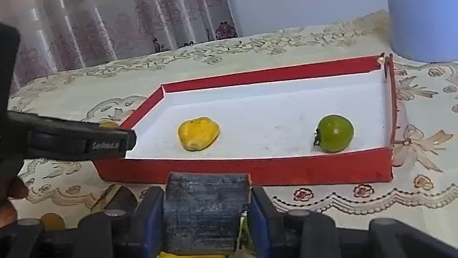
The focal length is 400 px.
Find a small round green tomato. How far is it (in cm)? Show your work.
Pixel: (333, 134)
Endpoints: (317, 125), (350, 142)
Apparent span = sqrt((350 - 317)^2 + (142 - 125)^2) = 37 px
Actual span ≈ 3.5 cm
Distance = focal length * actual span / apparent span = 400 * 3.5 / 37 = 37.8 cm
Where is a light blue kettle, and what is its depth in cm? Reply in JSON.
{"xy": [439, 2], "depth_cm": 44.0}
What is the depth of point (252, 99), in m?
0.516
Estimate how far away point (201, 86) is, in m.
0.554
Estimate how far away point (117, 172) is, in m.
0.421
